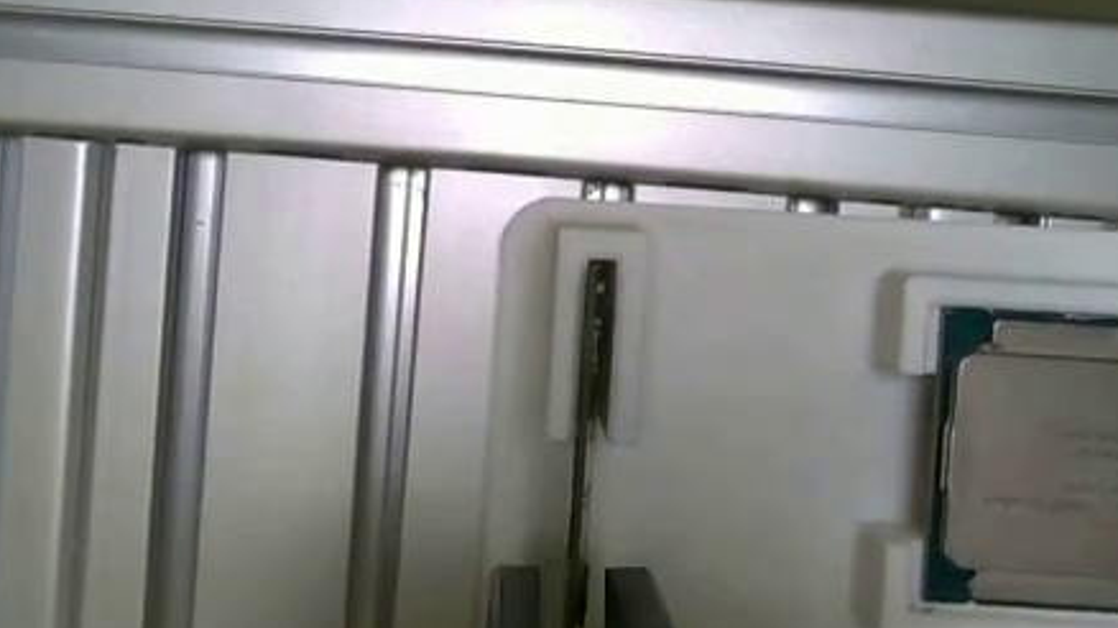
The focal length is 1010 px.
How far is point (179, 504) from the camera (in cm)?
19.6
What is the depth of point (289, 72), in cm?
19.6
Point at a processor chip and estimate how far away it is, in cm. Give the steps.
Position in the image: (1068, 414)
Opposite edges: (1053, 607), (1074, 316)
Size in pixels = √((1074 − 1053)² + (607 − 316)²) = 292 px
Physical size ≈ 5.1 cm
Distance = focal length × physical size / size in pixels = 1010 × 5.1 / 292 = 17.6 cm
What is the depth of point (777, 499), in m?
0.186
